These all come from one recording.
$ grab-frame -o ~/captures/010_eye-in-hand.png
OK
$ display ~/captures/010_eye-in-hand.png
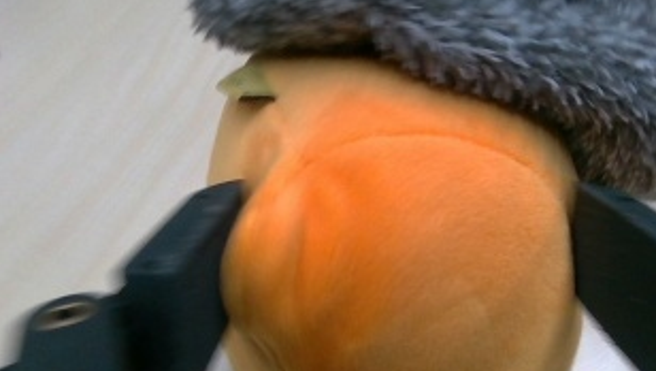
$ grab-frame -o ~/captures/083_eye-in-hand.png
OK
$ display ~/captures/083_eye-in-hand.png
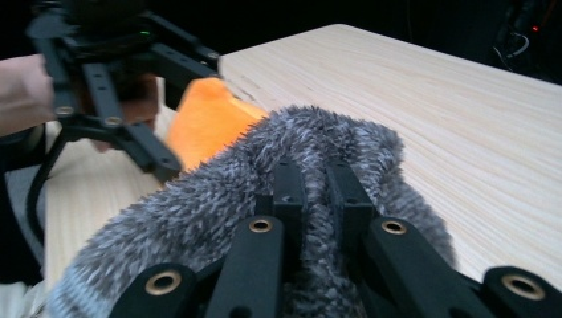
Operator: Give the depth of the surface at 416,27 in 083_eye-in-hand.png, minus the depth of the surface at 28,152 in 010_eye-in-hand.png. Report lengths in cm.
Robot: 111.4 centimeters
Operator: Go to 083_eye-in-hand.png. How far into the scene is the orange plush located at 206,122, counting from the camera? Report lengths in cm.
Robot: about 16.8 centimeters
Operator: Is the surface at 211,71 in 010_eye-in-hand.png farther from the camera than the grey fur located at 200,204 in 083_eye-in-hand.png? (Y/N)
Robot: Y
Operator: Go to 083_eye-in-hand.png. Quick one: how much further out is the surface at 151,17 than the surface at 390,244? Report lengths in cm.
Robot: about 13.6 centimeters
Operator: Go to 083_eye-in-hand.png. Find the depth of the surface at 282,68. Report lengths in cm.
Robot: about 49.4 centimeters
